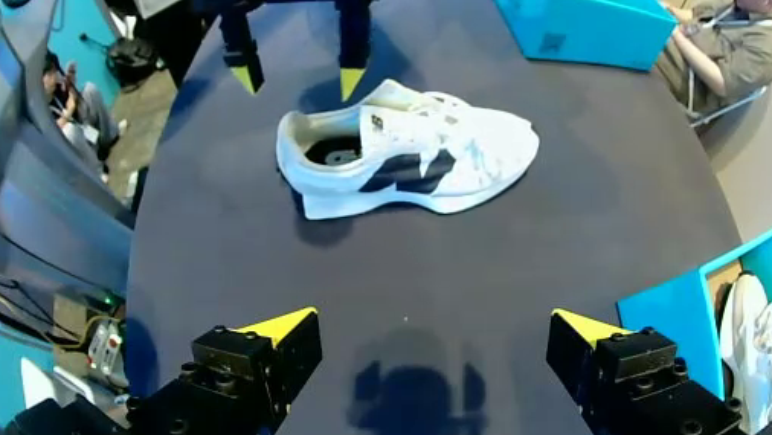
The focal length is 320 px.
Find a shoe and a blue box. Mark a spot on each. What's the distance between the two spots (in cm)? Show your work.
Shoe: pixel (435, 151), depth ≈ 30.9 cm
Blue box: pixel (615, 25), depth ≈ 42.9 cm
Offset across the image ≈ 39.9 cm
Depth offset = 42.9 − 30.9 = 12.0 cm
Distance = √(offset across the image² + depth offset²) = √(39.9² + 12.0²) = 41.7 cm
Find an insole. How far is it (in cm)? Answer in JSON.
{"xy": [344, 150], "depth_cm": 34.4}
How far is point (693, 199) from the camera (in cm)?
40.2
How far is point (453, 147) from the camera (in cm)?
31.8
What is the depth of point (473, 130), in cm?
32.7
